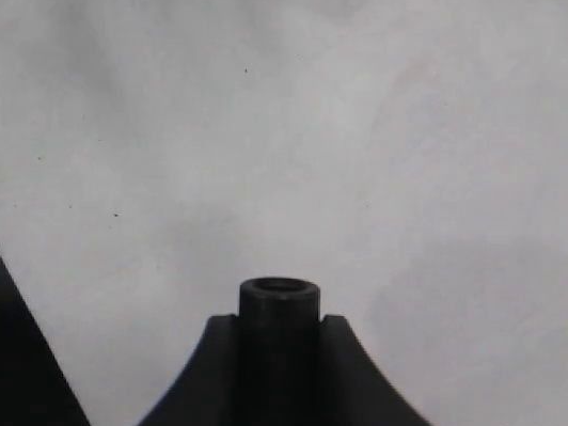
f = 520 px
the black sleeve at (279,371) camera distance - 10.8 cm.
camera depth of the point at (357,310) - 29.9 cm.
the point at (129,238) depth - 28.7 cm.
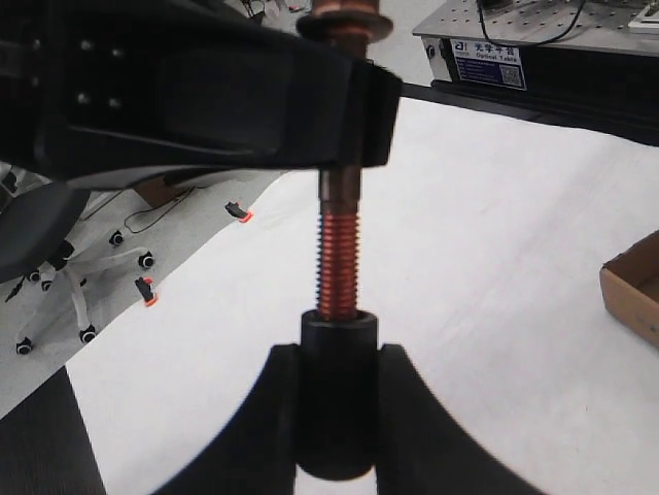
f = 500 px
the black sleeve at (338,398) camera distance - 10.6 cm.
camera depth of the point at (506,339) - 43.1 cm.
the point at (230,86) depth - 9.7 cm.
